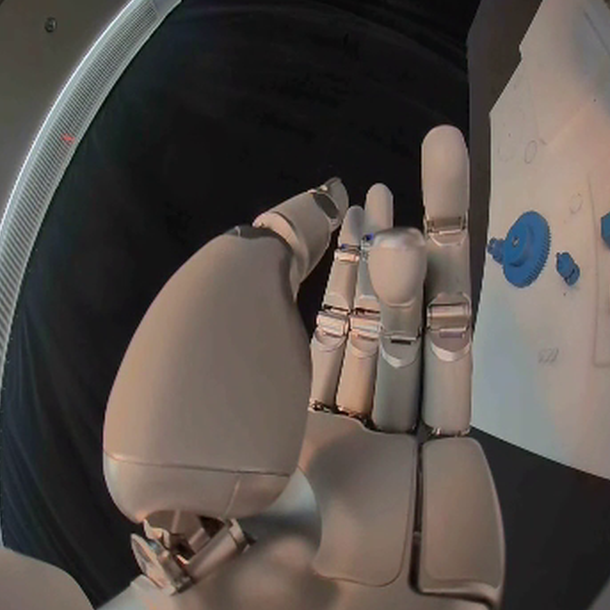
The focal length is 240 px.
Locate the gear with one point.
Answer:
[527,242]

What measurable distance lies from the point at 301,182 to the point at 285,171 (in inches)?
2.16

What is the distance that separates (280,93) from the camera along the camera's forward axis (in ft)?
2.17

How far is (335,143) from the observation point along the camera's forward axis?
620 millimetres

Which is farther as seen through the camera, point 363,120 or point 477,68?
point 363,120

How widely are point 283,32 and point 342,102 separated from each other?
409 mm

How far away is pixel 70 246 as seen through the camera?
2.211 feet

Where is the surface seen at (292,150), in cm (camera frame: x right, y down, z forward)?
(-3.3, -35.2, 63.0)

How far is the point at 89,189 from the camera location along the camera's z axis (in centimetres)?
70.0

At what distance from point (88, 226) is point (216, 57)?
0.75 meters

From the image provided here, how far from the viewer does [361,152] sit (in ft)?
2.00

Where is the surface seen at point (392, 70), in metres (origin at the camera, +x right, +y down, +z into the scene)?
(0.316, -0.636, 0.643)

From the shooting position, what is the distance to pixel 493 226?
263 mm

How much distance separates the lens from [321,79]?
0.66m

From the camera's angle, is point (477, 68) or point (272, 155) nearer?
point (477, 68)

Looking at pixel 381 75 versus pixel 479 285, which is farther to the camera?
pixel 381 75

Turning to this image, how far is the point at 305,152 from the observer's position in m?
0.62

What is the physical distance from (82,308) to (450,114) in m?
1.38
